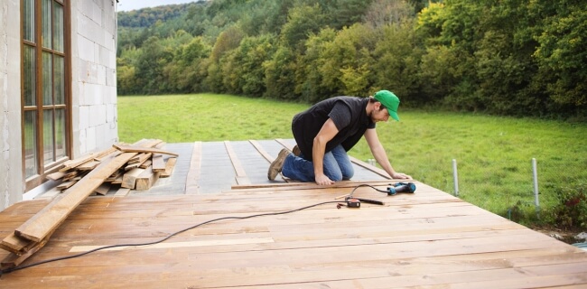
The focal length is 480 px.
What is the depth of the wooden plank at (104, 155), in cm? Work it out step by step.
Endpoints: (94, 160), (116, 148)
True span ≈ 26.1 cm
Apparent span = sqrt((116 - 94)^2 + (160 - 148)^2) = 25 px
Distance = focal length * true span / apparent span = 480 * 26.1 / 25 = 501.1 cm
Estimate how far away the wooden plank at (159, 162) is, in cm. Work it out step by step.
Endpoints: (158, 153), (158, 172)
True span ≈ 18.2 cm
Apparent span = 172 - 153 = 19 px
Distance = focal length * true span / apparent span = 480 * 18.2 / 19 = 459.8 cm
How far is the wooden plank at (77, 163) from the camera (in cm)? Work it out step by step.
Endpoints: (58, 170), (93, 155)
True span ≈ 34.5 cm
Apparent span = sqrt((93 - 58)^2 + (170 - 155)^2) = 38 px
Distance = focal length * true span / apparent span = 480 * 34.5 / 38 = 435.8 cm
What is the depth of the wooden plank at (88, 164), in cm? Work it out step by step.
Endpoints: (79, 170), (100, 161)
True span ≈ 20.5 cm
Apparent span = sqrt((100 - 79)^2 + (170 - 161)^2) = 23 px
Distance = focal length * true span / apparent span = 480 * 20.5 / 23 = 427.8 cm
